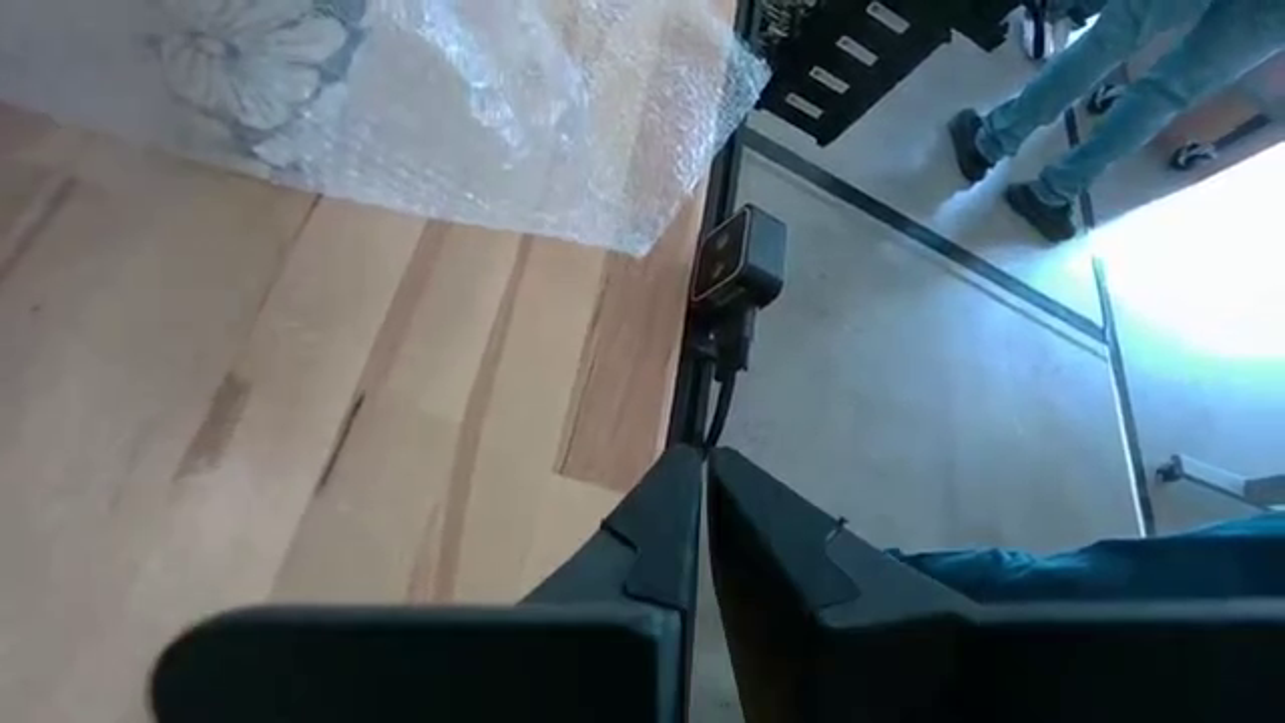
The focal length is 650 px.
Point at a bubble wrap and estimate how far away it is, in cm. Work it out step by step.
Pixel: (533, 117)
Opposite edges: (85, 126), (735, 126)
Span in the image = 735 − 85 = 650 px
Physical span ≈ 33.3 cm
Depth = focal length × physical span ÷ span in the image = 650 × 33.3 ÷ 650 = 33.3 cm
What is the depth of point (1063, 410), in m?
1.843
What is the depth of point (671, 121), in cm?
40.1
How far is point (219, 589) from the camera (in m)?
0.218
